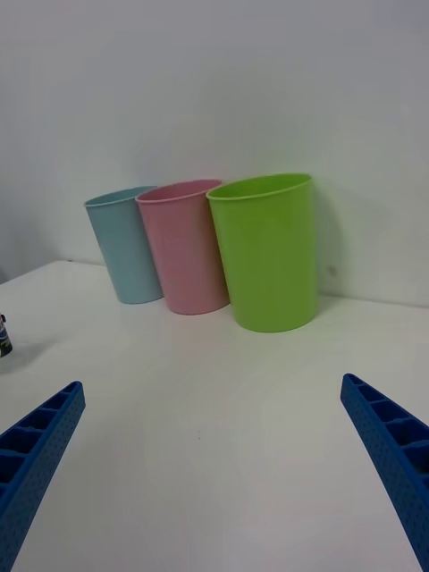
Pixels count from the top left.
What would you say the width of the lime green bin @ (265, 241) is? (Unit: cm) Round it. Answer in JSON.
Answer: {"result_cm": 14}
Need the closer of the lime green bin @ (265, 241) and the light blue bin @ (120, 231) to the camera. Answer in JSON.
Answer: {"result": "lime green bin"}
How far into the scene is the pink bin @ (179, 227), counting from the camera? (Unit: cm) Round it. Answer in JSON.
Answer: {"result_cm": 56}
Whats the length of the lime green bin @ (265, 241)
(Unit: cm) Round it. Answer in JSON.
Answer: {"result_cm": 25}
